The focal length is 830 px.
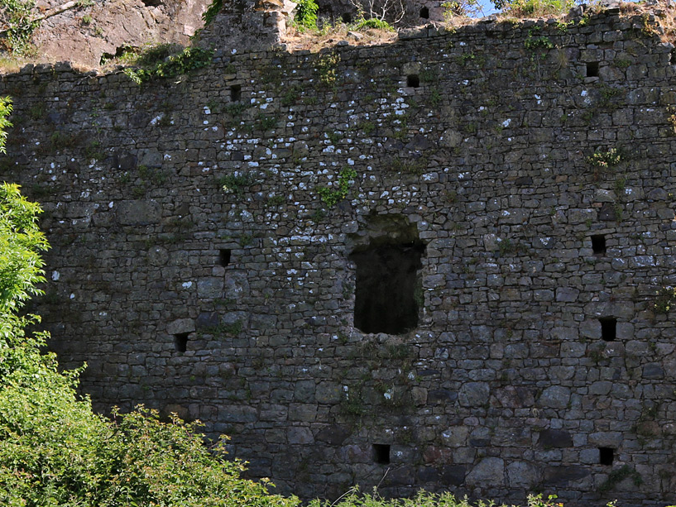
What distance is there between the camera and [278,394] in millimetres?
10331

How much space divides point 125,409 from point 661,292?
683cm

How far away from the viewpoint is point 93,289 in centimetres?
1136

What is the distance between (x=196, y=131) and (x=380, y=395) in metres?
4.43

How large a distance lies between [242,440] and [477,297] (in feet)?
11.2

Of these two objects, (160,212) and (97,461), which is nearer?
(97,461)

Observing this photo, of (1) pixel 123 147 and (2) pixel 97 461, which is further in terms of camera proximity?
(1) pixel 123 147

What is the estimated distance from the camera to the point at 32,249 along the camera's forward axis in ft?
37.8

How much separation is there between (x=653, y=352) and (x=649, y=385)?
38 centimetres

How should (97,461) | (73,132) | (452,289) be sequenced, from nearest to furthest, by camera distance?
(97,461) → (452,289) → (73,132)

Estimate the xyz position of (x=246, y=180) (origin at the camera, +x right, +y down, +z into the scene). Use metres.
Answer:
(-1.21, -0.97, 11.01)

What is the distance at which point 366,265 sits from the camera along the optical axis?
1170 cm

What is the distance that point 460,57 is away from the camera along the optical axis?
10.6 meters

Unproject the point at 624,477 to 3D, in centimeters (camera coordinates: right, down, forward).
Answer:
(316, 248, 909)

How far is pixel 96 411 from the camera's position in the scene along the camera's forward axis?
36.1 ft

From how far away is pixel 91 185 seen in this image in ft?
38.5

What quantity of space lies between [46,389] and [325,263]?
3.69 m

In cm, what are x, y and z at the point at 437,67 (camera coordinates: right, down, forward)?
(129, -242, 1064)

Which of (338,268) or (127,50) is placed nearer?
(338,268)

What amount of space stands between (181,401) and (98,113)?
435 centimetres

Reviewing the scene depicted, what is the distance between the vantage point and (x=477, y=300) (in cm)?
994

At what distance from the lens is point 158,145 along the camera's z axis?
37.8 feet

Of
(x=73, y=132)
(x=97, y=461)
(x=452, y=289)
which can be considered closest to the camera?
(x=97, y=461)
